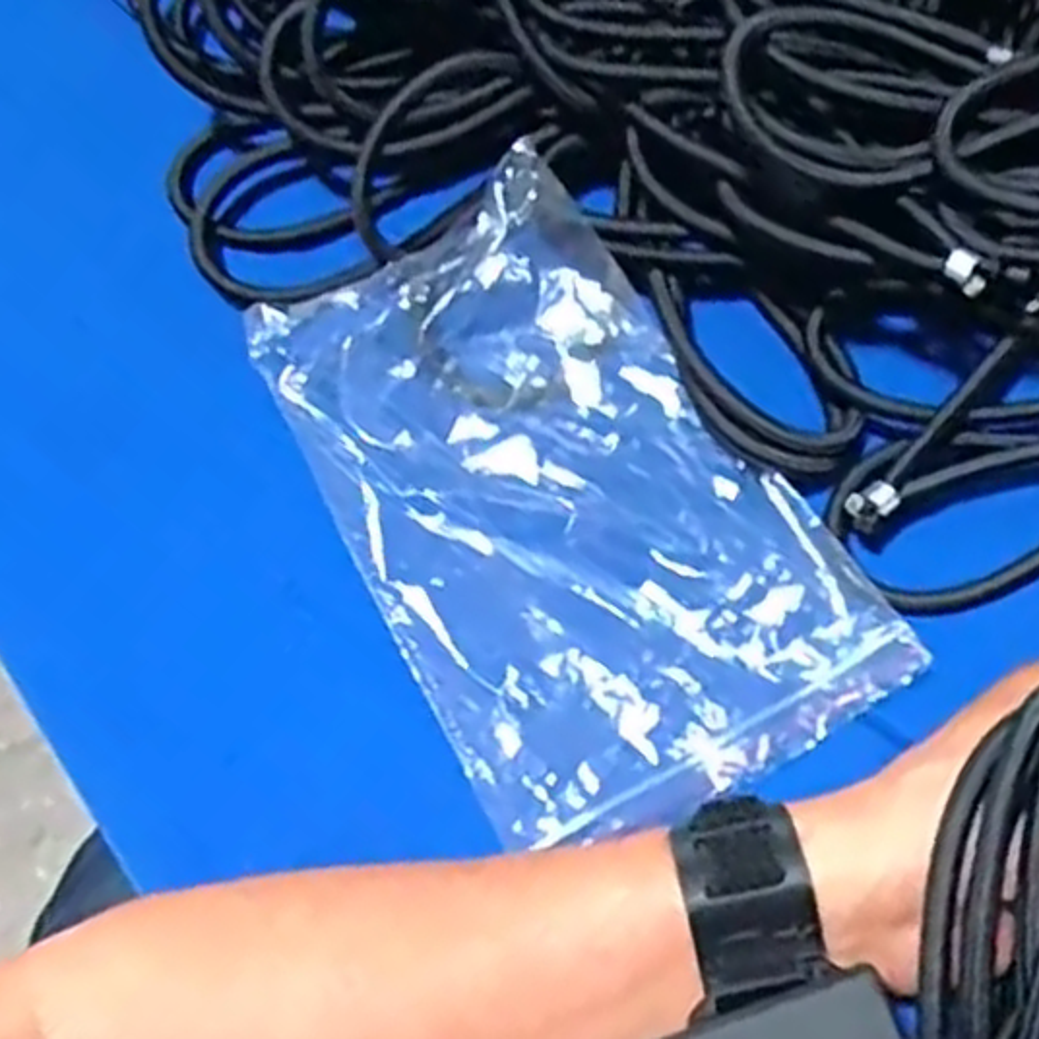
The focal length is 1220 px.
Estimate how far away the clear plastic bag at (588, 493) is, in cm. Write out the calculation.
Edges: (407, 258), (737, 786)
Physical size ≈ 21.9 cm
Apparent size = √((737 - 407)² + (786 - 258)²) = 623 px
Depth = focal length · physical size / apparent size = 1220 · 21.9 / 623 = 42.9 cm
